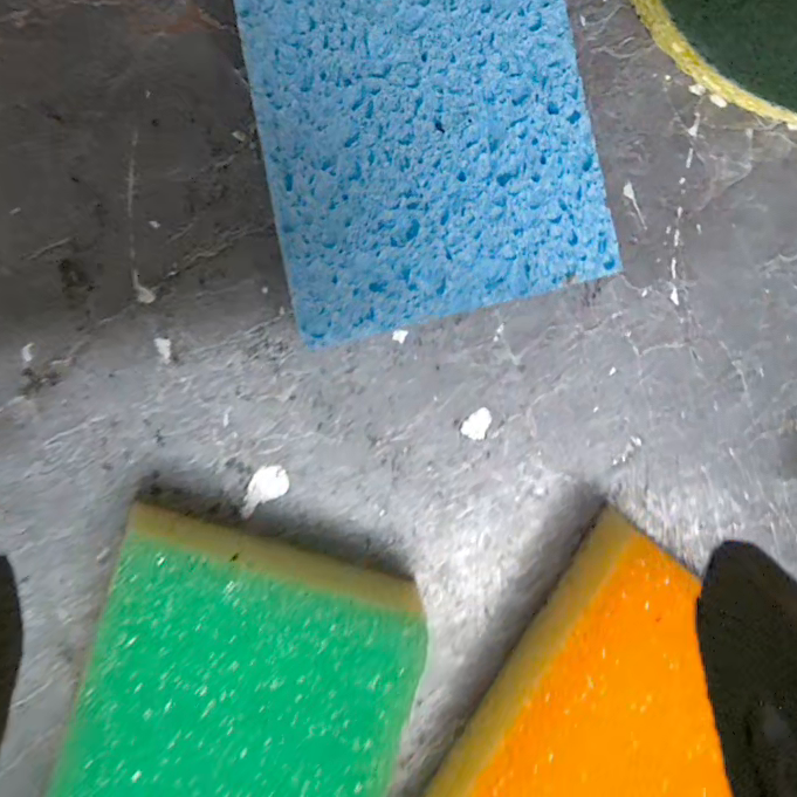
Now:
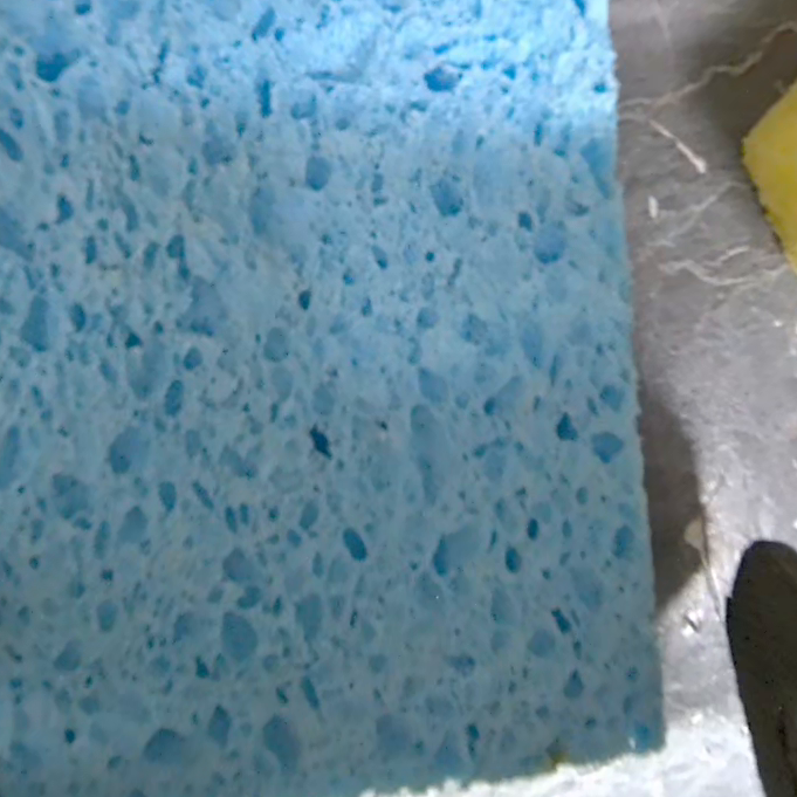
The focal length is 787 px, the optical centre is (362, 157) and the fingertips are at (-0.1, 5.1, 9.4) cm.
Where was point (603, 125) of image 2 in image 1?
out of view
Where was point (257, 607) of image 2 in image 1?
[417, 209]
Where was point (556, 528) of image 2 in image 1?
[554, 159]
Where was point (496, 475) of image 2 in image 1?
[523, 136]
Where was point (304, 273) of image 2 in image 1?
[423, 45]
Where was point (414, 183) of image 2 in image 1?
out of view
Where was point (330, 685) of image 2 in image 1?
[455, 247]
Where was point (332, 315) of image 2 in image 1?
[438, 64]
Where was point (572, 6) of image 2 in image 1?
out of view
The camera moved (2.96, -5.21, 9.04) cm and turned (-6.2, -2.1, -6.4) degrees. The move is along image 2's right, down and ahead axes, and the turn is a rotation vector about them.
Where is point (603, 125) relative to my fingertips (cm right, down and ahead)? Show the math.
Match in image 1: out of view, so can't triangulate
Estimated depth ≈ 8.4 cm
Right of the camera = (x − centre x) × depth / focal length = (603 − 362) × 8.4 / 787 = 2.6 cm
Down from the camera = (y − centre y) × depth / focal length = (125 − 157) × 8.4 / 787 = -0.3 cm
From the fingertips = (right, down, depth) − fingertips = (2.6, -0.3, 8.4) − (-0.1, 5.1, 9.4) = (2.7, -5.4, -1.0) cm
Between the fingers? no
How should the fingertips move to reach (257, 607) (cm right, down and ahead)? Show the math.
Match in image 1: (417, 209)
Lens distortion: small
With the camera's turn undone = (417, 209) rotated by (6.2, 2.1, 6.4) degrees = (445, 131)
Disparity in y = 131 − 607 = -476 px
Pixels from centre = 131 − 157 = -26 px
Depth = (focal length × move down − pixels from centre × move ahead) / disparity = (787 × (-5.21) − (-26) × 9.04) / (-476) = (-4100.27 − (-235.04)) / (-476) = -3865.23 / (-476) = 8.1 cm
Right of the camera ≈ -1.1 cm
Down from the camera ≈ 4.3 cm
From the fingertips = (right, down, depth) − fingertips = (-1.1, 4.3, 8.1) − (-0.1, 5.1, 9.4) = (-1.0, -0.8, -1.3) cm
Between the fingers? maybe
